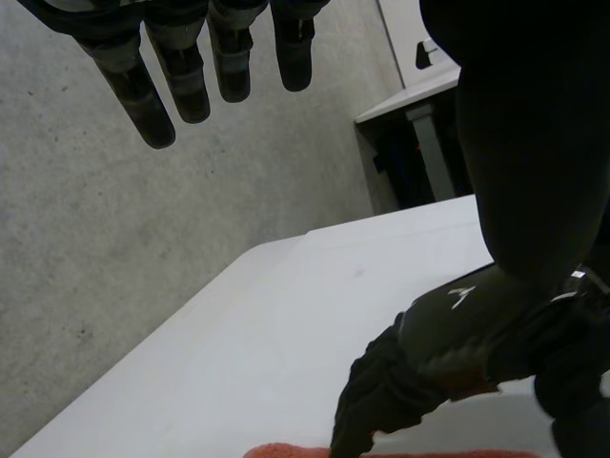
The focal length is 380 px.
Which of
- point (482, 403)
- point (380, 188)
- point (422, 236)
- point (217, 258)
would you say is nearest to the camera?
point (482, 403)

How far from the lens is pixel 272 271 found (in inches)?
28.30

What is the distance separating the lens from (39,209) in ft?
1.87

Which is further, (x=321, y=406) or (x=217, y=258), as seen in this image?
(x=217, y=258)

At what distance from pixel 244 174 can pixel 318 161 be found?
0.42m

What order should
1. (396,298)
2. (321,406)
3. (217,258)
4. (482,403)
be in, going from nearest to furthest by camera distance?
(482,403) → (321,406) → (396,298) → (217,258)

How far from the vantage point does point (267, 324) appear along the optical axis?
20.70 inches

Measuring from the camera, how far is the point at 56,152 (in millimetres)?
607

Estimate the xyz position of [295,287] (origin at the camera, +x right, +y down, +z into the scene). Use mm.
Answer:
(-16, 89, 603)

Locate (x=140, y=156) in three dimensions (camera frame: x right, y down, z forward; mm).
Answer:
(-328, -151, 739)

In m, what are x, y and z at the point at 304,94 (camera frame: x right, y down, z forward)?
(-0.005, -0.496, 1.349)

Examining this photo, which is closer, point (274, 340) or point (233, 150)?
point (274, 340)

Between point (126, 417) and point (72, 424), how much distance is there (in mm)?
105

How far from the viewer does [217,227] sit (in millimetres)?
881

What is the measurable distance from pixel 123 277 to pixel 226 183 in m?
0.36

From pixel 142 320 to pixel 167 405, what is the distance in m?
0.28

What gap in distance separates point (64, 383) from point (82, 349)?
2.02 inches

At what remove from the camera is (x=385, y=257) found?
0.58 meters

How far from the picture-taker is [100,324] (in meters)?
0.62

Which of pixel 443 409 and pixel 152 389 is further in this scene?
pixel 152 389

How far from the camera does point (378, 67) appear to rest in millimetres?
2181

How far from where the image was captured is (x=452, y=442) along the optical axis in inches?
10.38

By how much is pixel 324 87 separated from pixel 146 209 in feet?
3.34
